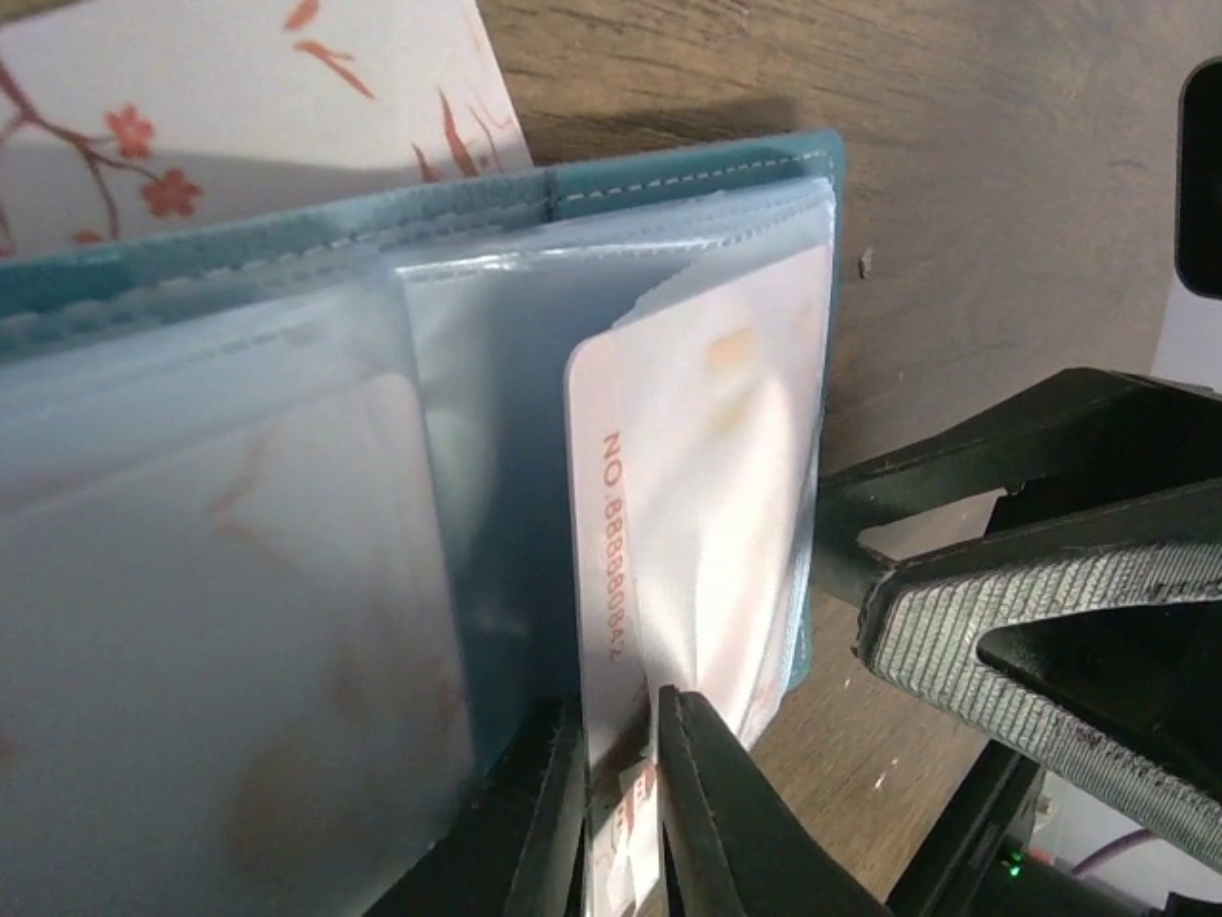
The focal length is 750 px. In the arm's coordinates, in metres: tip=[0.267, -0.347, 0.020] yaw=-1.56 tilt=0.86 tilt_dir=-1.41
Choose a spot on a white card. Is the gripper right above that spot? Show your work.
White card: at (159, 115)
Going straight down, the gripper lands at: (623, 737)
Error right in the image ≈ -0.037 m
Error up in the image ≈ 0.070 m
Image right, in the arm's axes = (cos(yaw), sin(yaw)) = (cos(-1.56), sin(-1.56)) = (0.011, -1.000)
Image up, in the arm's axes = (-sin(yaw), cos(yaw)) = (1.000, 0.011)
Move = error right × image right + error up × image up = -0.037 × (0.011, -1.000) + 0.070 × (1.000, 0.011) = (0.070, 0.038) m
Goal = tip + move = (0.267, -0.347) + (0.070, 0.038) = (0.337, -0.309) m
Distance to move = √(0.070² + 0.038²) = 0.080 m
Lined up (within 0.02 m)? 0.080 ≥ 0.02, so no
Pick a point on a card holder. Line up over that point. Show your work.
Card holder: at (409, 425)
Going straight down, the gripper lands at: (623, 737)
Error right in the image ≈ -0.024 m
Error up in the image ≈ 0.045 m
Image right, in the arm's axes = (cos(yaw), sin(yaw)) = (cos(-1.56), sin(-1.56)) = (0.011, -1.000)
Image up, in the arm's axes = (-sin(yaw), cos(yaw)) = (1.000, 0.011)
Move = error right × image right + error up × image up = -0.024 × (0.011, -1.000) + 0.045 × (1.000, 0.011) = (0.045, 0.024) m
Goal = tip + move = (0.267, -0.347) + (0.045, 0.024) = (0.312, -0.323) m
Distance to move = √(0.045² + 0.024²) = 0.051 m
Lined up before moving (within 0.02 m)? 0.051 ≥ 0.02, so no
